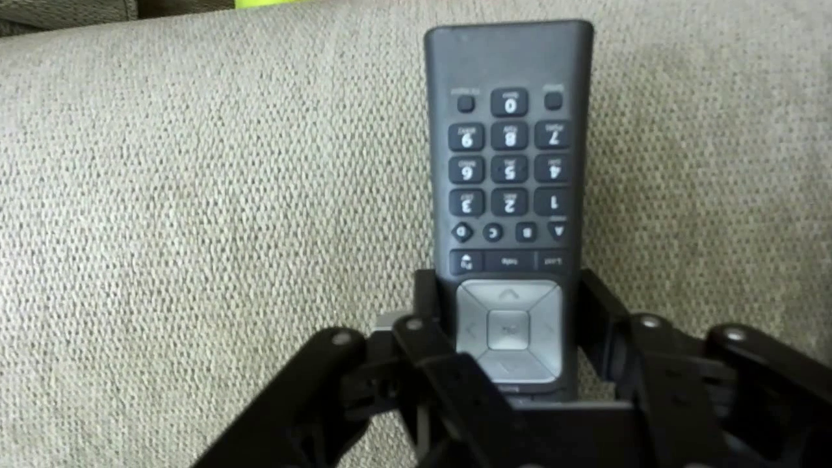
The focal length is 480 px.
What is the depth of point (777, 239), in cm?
17.1
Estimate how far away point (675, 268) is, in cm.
17.4
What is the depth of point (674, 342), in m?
0.12
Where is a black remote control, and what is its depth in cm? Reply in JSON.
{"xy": [507, 69], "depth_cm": 13.8}
